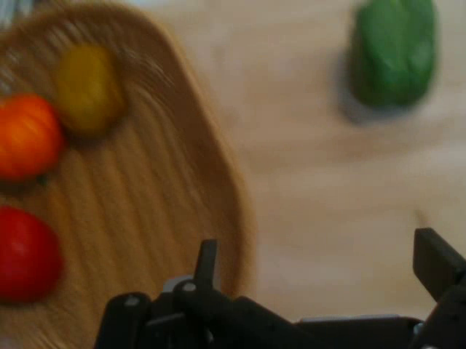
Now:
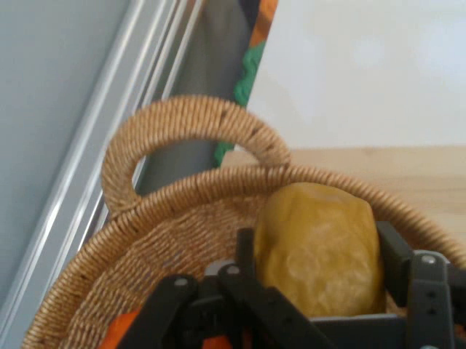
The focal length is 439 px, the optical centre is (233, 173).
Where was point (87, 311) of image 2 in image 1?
out of view
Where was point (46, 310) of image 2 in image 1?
out of view
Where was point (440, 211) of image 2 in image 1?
[183, 40]
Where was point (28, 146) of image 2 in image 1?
out of view
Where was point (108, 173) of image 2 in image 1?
out of view
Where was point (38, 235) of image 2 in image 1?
out of view
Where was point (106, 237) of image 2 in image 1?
out of view
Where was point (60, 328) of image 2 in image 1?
out of view
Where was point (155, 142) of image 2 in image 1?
out of view
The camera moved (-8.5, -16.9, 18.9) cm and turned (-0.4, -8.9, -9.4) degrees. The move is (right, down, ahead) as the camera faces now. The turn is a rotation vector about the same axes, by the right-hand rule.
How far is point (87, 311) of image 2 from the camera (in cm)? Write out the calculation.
Same point in image 1: out of view, so can't triangulate
Depth ≈ 26.7 cm
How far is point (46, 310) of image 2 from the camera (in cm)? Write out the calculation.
Same point in image 1: out of view, so can't triangulate
Depth ≈ 24.9 cm
